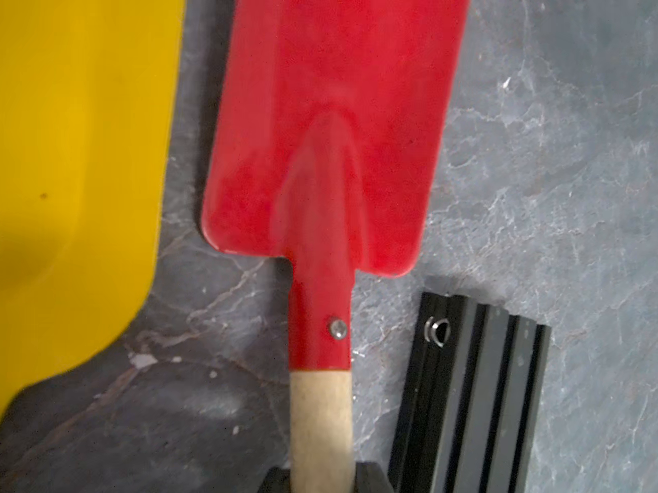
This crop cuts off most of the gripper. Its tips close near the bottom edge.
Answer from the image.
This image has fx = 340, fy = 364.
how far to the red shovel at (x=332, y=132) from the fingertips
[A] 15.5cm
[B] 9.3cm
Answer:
B
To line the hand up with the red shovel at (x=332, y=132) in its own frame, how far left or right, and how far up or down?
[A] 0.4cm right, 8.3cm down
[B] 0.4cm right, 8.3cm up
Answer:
B
